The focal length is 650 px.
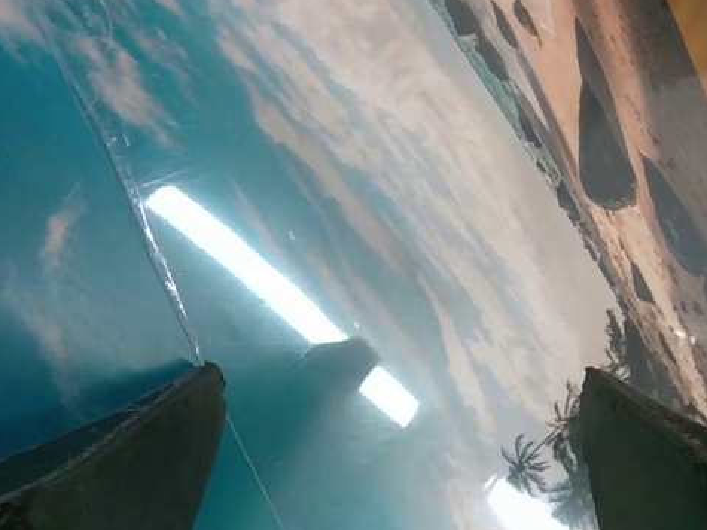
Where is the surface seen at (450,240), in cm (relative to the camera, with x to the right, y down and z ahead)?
(3.0, -0.7, 19.6)

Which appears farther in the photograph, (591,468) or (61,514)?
(591,468)

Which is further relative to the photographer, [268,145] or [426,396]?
[426,396]

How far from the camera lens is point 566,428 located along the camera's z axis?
0.723 ft

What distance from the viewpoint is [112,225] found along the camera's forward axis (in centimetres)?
14.3

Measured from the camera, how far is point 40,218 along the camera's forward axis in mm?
136

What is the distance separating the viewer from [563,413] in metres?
0.220

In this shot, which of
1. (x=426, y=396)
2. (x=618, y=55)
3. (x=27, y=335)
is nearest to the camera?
(x=27, y=335)

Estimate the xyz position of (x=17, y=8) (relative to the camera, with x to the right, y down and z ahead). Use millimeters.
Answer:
(-67, -51, 136)

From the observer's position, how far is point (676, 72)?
0.905ft

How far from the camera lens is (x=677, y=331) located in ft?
0.867

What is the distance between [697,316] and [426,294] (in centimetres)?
15.6

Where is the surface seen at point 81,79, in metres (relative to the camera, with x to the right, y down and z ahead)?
(-0.057, -0.039, 0.142)

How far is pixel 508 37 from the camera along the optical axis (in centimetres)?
21.6

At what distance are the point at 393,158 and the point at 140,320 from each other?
0.083 m

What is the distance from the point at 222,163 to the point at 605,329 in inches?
6.14

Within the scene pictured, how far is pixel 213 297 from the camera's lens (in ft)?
0.507

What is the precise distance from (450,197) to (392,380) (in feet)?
0.193

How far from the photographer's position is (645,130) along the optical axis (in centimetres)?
25.9

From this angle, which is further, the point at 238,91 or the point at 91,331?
the point at 238,91

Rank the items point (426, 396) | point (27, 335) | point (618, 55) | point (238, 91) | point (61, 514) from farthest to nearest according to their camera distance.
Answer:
1. point (618, 55)
2. point (426, 396)
3. point (238, 91)
4. point (27, 335)
5. point (61, 514)

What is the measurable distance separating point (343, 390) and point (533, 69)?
0.131m

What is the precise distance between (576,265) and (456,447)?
3.27 inches
